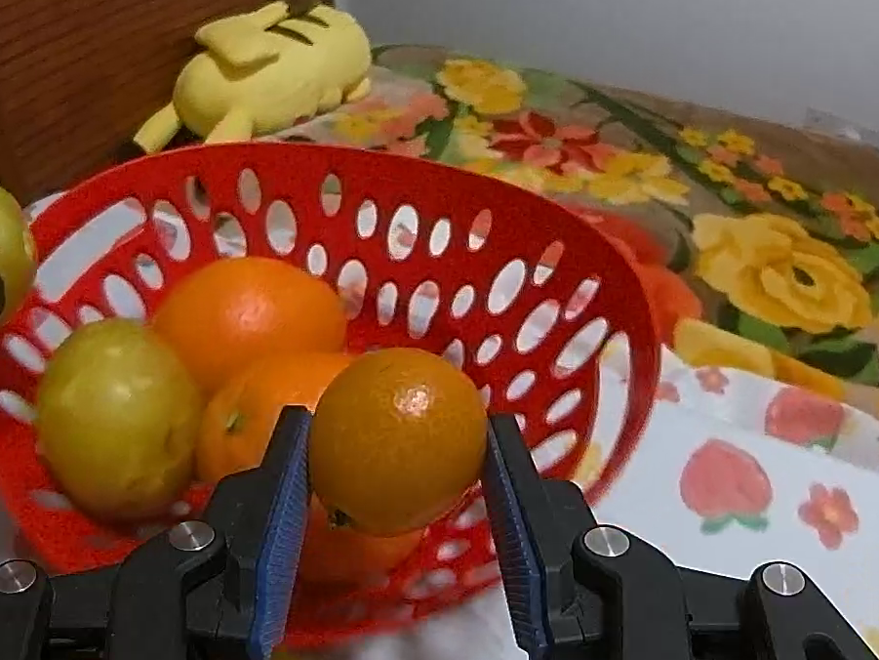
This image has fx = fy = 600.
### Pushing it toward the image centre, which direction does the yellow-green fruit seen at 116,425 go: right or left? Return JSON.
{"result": "right"}

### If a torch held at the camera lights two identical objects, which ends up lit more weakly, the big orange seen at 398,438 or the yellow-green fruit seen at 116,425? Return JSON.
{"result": "the yellow-green fruit"}

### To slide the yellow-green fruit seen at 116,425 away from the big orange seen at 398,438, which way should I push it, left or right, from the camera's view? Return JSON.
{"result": "left"}

